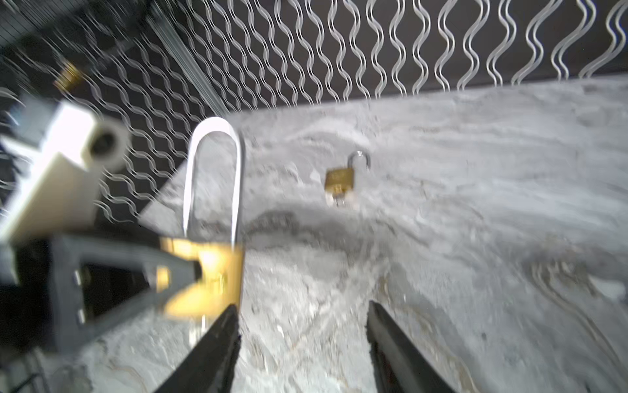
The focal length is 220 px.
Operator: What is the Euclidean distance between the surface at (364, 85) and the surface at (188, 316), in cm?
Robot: Approximately 55 centimeters.
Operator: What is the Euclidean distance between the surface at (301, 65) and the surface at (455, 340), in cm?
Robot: Approximately 58 centimeters.
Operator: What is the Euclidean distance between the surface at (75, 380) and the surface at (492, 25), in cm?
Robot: Approximately 88 centimeters.
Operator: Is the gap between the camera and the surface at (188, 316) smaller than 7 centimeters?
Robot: no
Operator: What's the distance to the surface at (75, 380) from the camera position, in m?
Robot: It's about 0.36 meters away.
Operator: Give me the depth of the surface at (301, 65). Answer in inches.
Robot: Approximately 22 inches.
